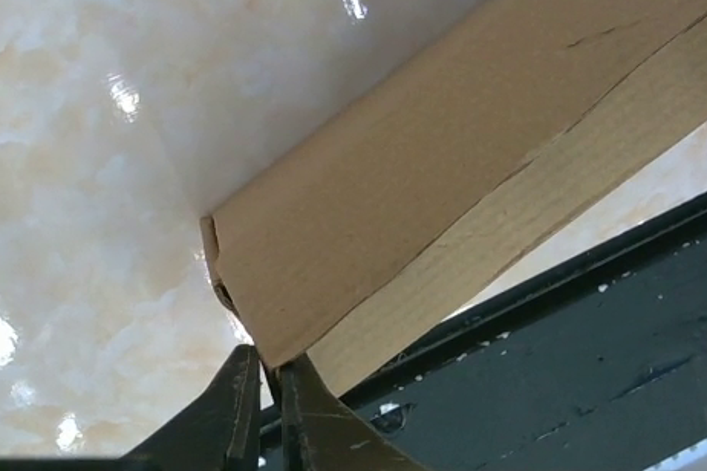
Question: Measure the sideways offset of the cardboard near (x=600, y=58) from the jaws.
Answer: 87 millimeters to the right

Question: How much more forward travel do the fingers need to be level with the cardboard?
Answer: 66 millimeters

